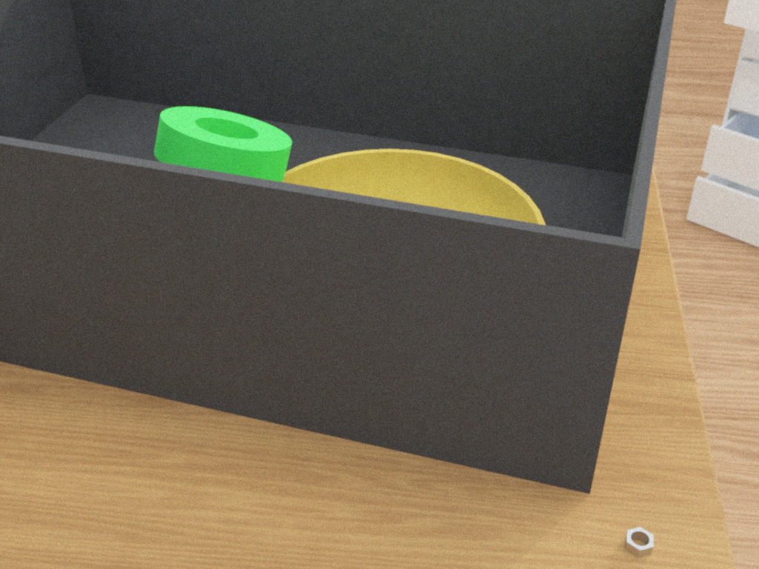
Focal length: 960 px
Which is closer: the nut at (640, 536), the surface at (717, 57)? The nut at (640, 536).
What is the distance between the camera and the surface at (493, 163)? 590 mm.
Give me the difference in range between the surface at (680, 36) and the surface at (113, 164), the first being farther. 2666 mm.
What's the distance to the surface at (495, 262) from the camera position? 333 mm.
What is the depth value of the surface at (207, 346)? 400 mm.
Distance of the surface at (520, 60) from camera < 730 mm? Yes.
